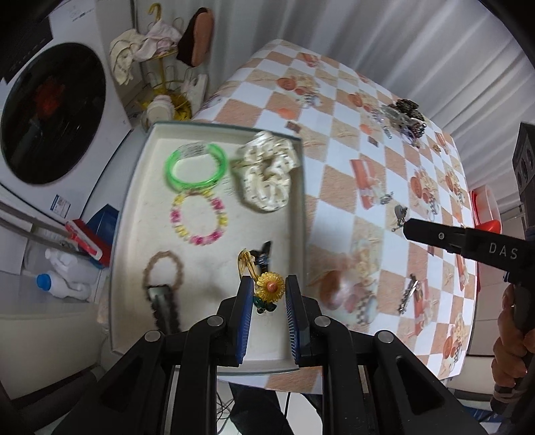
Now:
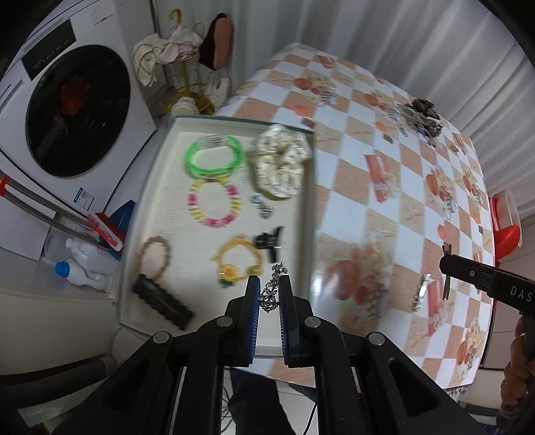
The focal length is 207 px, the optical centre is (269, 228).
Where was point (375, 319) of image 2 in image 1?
[365, 325]
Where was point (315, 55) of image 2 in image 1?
[298, 52]
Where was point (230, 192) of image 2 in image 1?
[215, 206]
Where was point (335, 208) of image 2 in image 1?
[323, 218]
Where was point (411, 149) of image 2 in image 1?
[396, 151]
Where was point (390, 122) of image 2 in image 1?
[374, 124]
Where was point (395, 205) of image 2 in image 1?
[381, 211]
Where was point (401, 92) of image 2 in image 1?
[385, 92]
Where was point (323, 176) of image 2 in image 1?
[310, 184]
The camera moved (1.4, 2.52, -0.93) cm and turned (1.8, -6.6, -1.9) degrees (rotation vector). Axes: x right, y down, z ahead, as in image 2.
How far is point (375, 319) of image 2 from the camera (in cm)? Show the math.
In image 1: (365, 325)
Lens distortion: too large to triangulate
Depth by eye ≈ 23.6 cm
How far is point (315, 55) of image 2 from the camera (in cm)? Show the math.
In image 1: (298, 52)
Lens distortion: too large to triangulate
Depth by eye ≈ 43.2 cm
